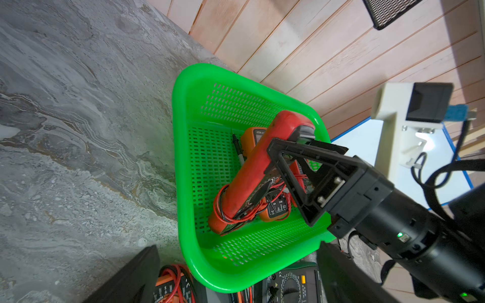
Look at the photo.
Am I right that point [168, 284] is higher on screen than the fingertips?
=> No.
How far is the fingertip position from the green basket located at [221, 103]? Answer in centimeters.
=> approx 23.1 centimeters
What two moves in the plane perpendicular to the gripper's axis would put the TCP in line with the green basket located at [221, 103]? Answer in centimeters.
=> You'd move 2.8 centimeters to the left and 3.1 centimeters up.
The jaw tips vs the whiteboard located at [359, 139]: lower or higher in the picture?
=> The jaw tips are lower in the picture.
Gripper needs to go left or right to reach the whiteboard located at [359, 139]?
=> Easy: right.
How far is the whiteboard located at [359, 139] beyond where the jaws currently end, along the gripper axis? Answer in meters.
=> It's 0.310 meters.
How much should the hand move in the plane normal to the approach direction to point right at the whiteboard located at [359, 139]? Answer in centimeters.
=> Aligning the claw with the whiteboard located at [359, 139] in the tool frame takes 28.6 centimeters to the right and 6.2 centimeters down.
